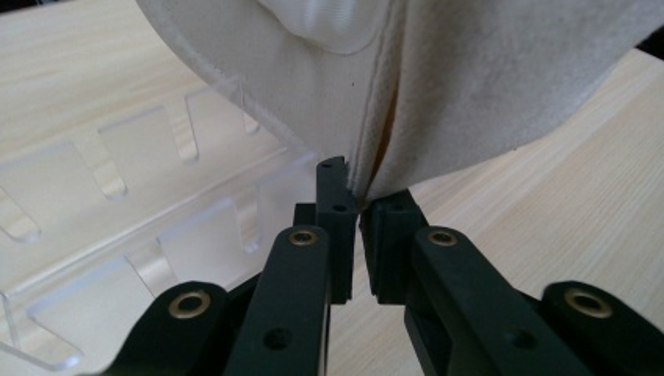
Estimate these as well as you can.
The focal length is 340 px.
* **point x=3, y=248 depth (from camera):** 15.2 centimeters
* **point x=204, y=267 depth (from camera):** 13.7 centimeters
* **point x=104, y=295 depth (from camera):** 11.4 centimeters
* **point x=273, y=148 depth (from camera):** 22.5 centimeters
